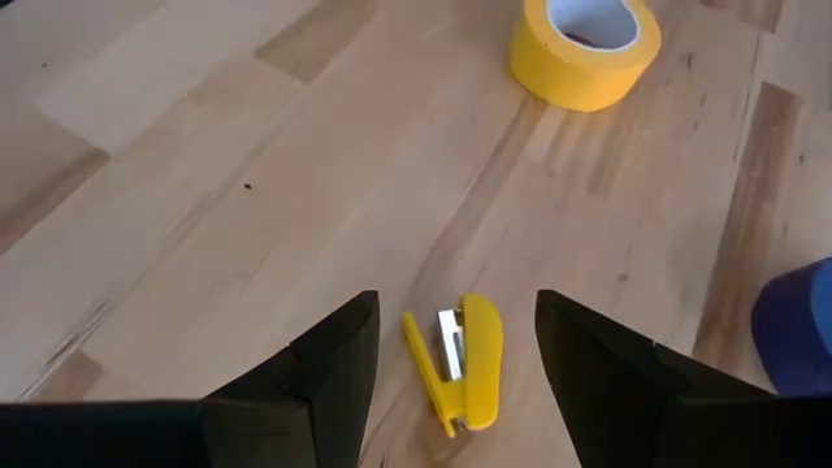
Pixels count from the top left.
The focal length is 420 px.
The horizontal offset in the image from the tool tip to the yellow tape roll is 6cm right.
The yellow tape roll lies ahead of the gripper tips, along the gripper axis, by 9cm.
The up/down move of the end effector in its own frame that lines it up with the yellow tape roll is 7cm up.
